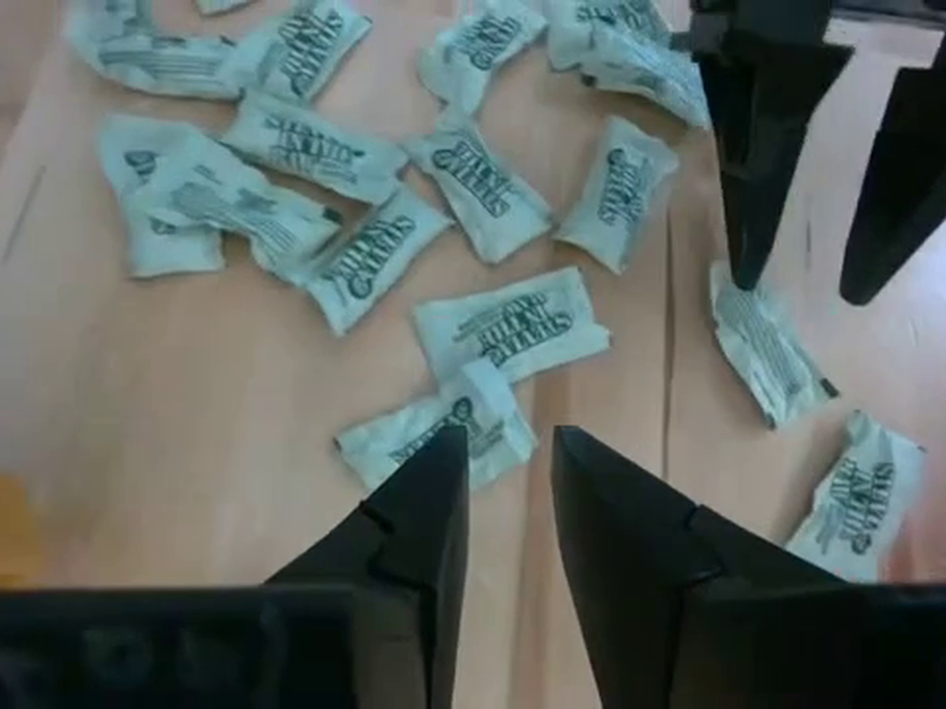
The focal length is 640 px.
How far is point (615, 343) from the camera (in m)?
0.213
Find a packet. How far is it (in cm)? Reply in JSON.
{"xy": [635, 160], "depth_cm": 22.8}
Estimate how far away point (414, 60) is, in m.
0.234
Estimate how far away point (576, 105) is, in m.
0.239
